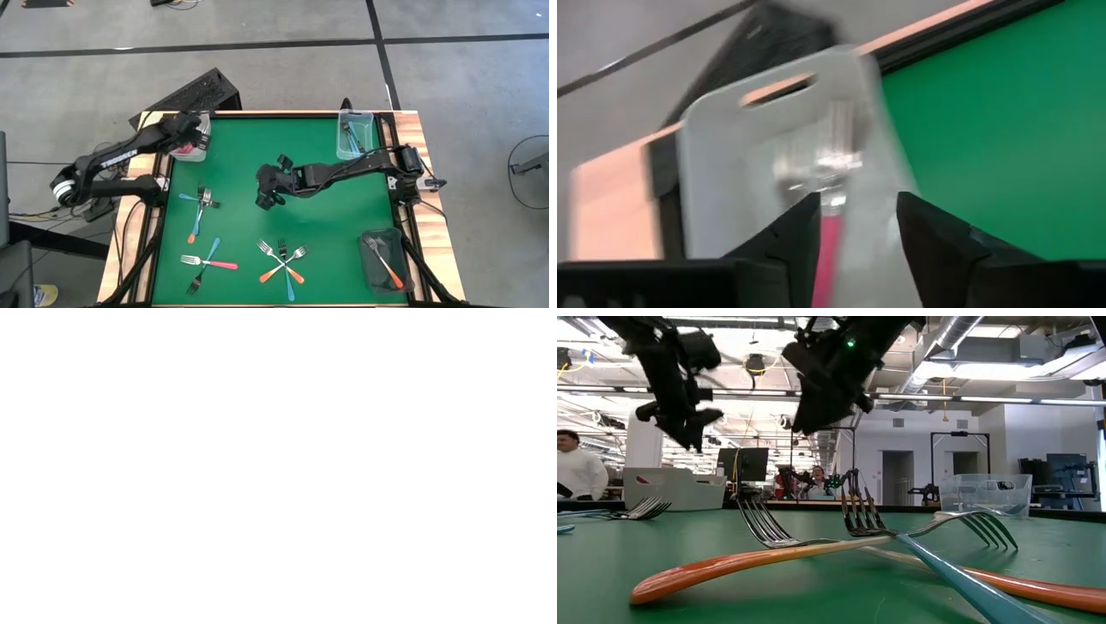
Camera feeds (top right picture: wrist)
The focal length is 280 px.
What lateral offset do the fingertips have to make up to be aligned with the pink-red fork at pixel column 832, row 244? Roughly 1.2 cm to the left.
State the up/down offset of the pink-red fork at pixel column 832, row 244 from the gripper's pointing line in the gripper's own frame. Around 9.1 cm down, I think.
How far does the arm still need to advance before the fingertips are even with the pink-red fork at pixel column 832, row 244? Close to 9.4 cm.
